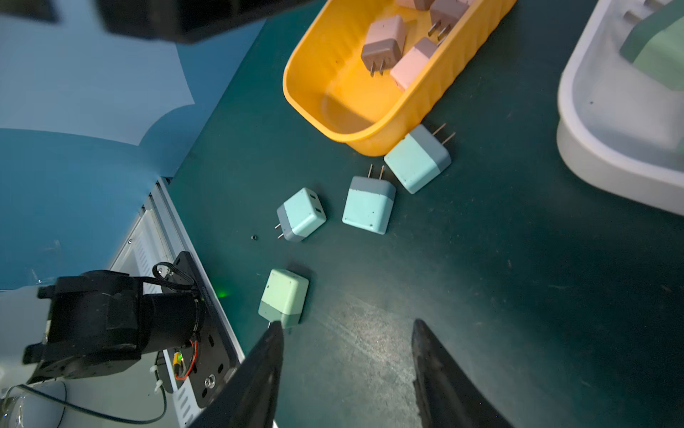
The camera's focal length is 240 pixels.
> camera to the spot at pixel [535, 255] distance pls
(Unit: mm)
176 mm
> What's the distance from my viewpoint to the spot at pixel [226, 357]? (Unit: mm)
283 mm
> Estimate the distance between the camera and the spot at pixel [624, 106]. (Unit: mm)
172 mm
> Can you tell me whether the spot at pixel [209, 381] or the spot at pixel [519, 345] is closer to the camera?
the spot at pixel [519, 345]
